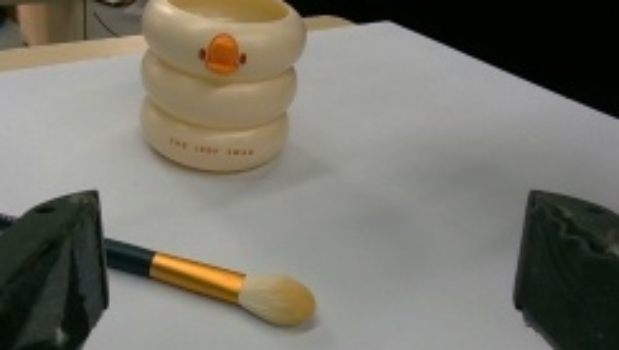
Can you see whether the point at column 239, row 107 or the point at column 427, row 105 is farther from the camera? The point at column 427, row 105.
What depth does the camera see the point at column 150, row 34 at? 32.4 cm.
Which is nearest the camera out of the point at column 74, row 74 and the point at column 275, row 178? The point at column 275, row 178.
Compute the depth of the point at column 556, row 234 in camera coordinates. 9.1 cm.
